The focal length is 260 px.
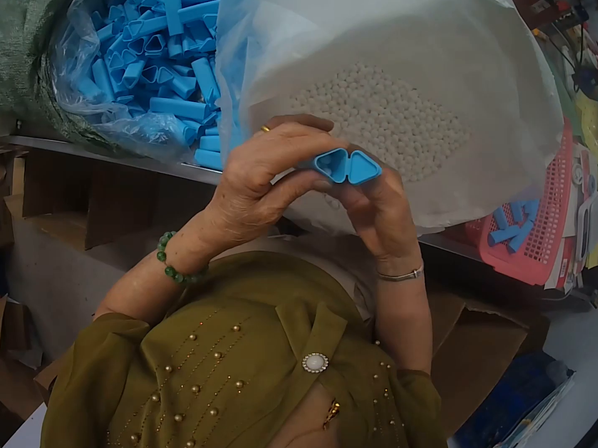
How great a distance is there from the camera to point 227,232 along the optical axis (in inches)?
7.86

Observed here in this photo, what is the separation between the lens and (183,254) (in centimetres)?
21.6

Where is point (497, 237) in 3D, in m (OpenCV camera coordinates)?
(0.376, 0.021, 0.379)

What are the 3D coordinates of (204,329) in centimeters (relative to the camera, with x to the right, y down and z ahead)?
(-8.0, 9.0, 19.7)

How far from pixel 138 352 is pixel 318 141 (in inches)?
8.73

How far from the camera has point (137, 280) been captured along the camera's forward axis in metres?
0.227

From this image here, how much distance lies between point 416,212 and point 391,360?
196mm

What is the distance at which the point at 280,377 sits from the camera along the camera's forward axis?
17.6cm

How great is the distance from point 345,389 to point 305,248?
0.254 metres

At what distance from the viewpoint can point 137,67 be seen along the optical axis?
0.786ft

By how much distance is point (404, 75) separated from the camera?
0.966ft

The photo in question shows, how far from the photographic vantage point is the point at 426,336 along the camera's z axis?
0.273 m

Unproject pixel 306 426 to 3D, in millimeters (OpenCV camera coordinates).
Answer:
(10, 159, 157)

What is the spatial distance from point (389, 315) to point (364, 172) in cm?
18.3

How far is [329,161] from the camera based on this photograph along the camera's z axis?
215mm

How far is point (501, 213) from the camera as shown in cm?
38.3

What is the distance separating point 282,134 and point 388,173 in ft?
0.332

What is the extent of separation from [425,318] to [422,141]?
0.236 meters
